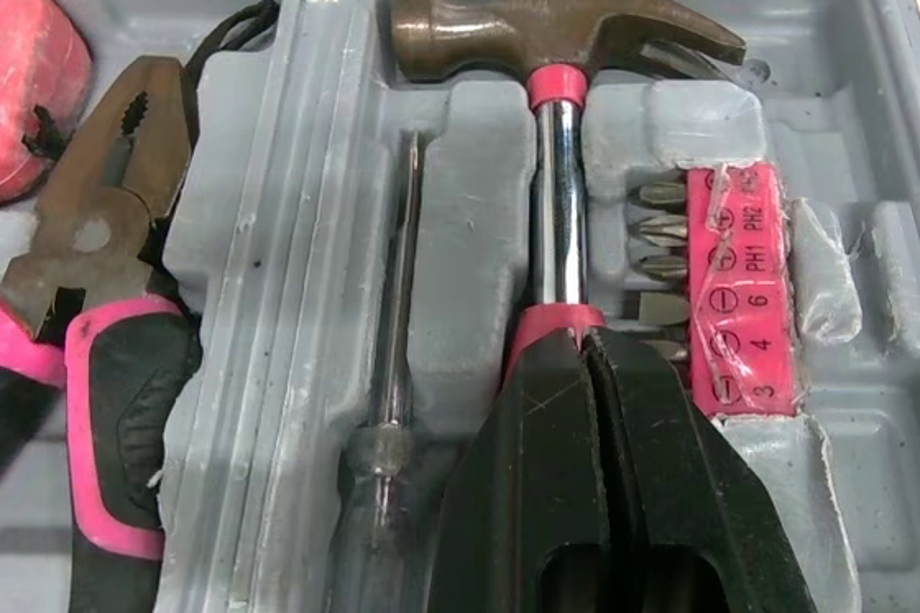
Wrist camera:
Q: Can I get the width of the pink bit holder? Use mm. Roughly is fine. Just the number.
A: 16
Q: Distance from the slim screwdriver to the hammer? Use mm. Roughly is fine. Just the number.
A: 66
Q: Which sits closer to the camera, the pink bit holder or the hammer, in this frame?
A: pink bit holder
Q: Distance of the pink bit holder relative to the pliers? Use mm. Roughly is fine. Just the number.
A: 118
Q: Could you estimate how far the slim screwdriver is from the camera? Use mm. Roughly is fine. Just the number.
A: 110
